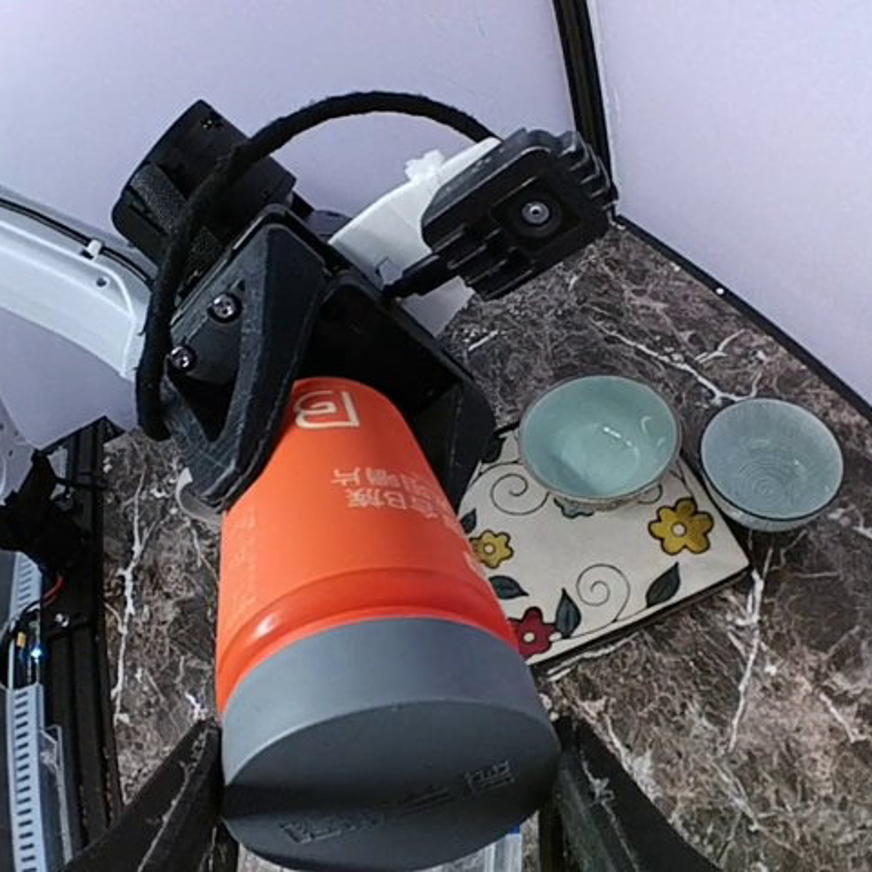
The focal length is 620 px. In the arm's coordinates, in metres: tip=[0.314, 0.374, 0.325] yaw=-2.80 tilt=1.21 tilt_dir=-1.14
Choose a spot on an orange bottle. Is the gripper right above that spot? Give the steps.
Orange bottle: at (389, 740)
Going straight down, the gripper lands at: (388, 753)
Gap right in the picture ~ 0.006 m
Gap up in the picture ~ -0.004 m
Picture right, in the arm's axes = (cos(yaw), sin(yaw)) = (cos(-2.80), sin(-2.80)) = (-0.942, -0.335)
Picture up, in the arm's axes = (-sin(yaw), cos(yaw)) = (0.335, -0.942)
Move = gap right * picture right + gap up * picture up = 0.006 * (-0.942, -0.335) + (-0.004) * (0.335, -0.942) = (-0.007, 0.002) m
Target = tip + move = (0.314, 0.374) + (-0.007, 0.002) = (0.307, 0.376) m
Distance to move = sqrt((-0.007)**2 + 0.002**2) = 0.007 m
Lined up (within 0.02 m)? 0.007 < 0.02, so yes
